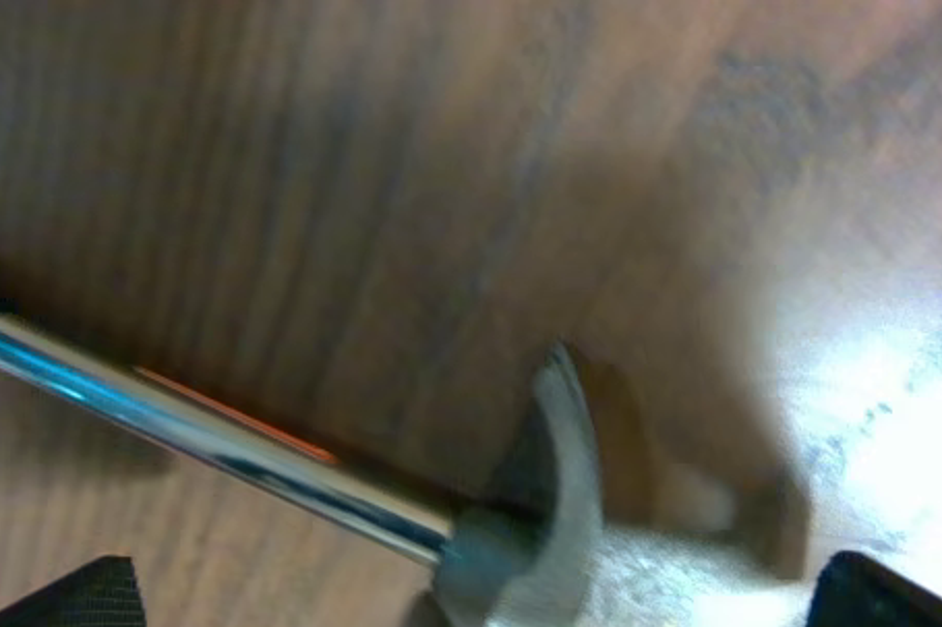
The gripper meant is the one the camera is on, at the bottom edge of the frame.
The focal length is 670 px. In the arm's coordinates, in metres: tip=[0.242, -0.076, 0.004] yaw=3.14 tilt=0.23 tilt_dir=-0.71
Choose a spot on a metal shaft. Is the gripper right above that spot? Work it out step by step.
Metal shaft: at (396, 514)
Spot straight below the gripper: (442, 600)
Offset right in the image ≈ -0.009 m
Offset up in the image ≈ 0.010 m
Image right, in the arm's axes = (cos(yaw), sin(yaw)) = (cos(3.14), sin(3.14)) = (-1.000, 0.002)
Image up, in the arm's axes = (-sin(yaw), cos(yaw)) = (-0.002, -1.000)
Move = offset right × image right + offset up × image up = -0.009 × (-1.000, 0.002) + 0.010 × (-0.002, -1.000) = (0.009, -0.010) m
Goal = tip + move = (0.242, -0.076) + (0.009, -0.010) = (0.251, -0.086) m
Length of the move = √(0.009² + (-0.010)²) = 0.013 m
Lined up (within 0.02 m)? 0.013 < 0.02, so yes
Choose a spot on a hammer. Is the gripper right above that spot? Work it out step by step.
Hammer: at (508, 545)
Spot straight below the gripper: (442, 600)
Offset right in the image ≈ 0.009 m
Offset up in the image ≈ 0.008 m
Image right, in the arm's axes = (cos(yaw), sin(yaw)) = (cos(3.14), sin(3.14)) = (-1.000, 0.002)
Image up, in the arm's axes = (-sin(yaw), cos(yaw)) = (-0.002, -1.000)
Move = offset right × image right + offset up × image up = 0.009 × (-1.000, 0.002) + 0.008 × (-0.002, -1.000) = (-0.009, -0.008) m
Goal = tip + move = (0.242, -0.076) + (-0.009, -0.008) = (0.233, -0.084) m
Length of the move = √((-0.009)² + (-0.008)²) = 0.012 m
Lined up (within 0.02 m)? 0.012 < 0.02, so yes
